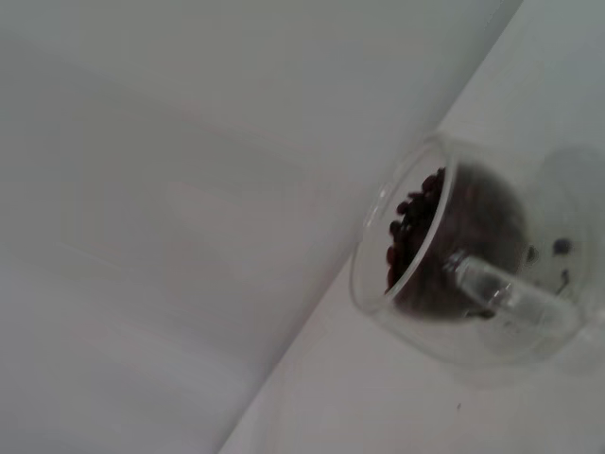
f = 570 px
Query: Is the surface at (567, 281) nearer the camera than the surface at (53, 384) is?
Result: Yes
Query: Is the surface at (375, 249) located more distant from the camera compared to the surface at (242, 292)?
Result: No
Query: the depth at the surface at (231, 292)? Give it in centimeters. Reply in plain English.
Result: The distance from the camera to the surface at (231, 292) is 61.4 centimetres.
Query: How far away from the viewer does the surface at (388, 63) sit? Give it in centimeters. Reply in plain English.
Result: As far as I can tell, the surface at (388, 63) is 48.9 centimetres from the camera.
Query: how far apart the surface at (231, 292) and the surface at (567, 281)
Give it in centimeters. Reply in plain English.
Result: The surface at (567, 281) lies at a distance from the surface at (231, 292) of about 41.9 centimetres.
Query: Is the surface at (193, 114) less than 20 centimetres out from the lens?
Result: No
